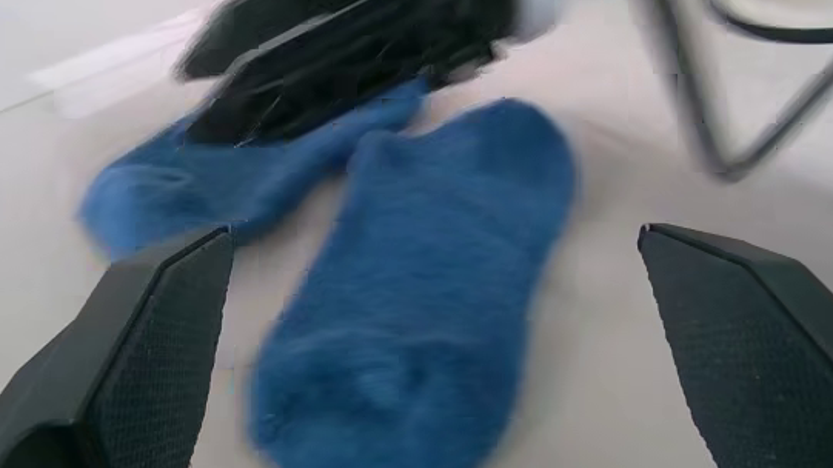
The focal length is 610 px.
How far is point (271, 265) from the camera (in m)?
0.22
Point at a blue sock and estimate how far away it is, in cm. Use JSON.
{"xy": [387, 374], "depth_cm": 16.5}
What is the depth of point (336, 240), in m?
0.21
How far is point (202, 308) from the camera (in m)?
0.09
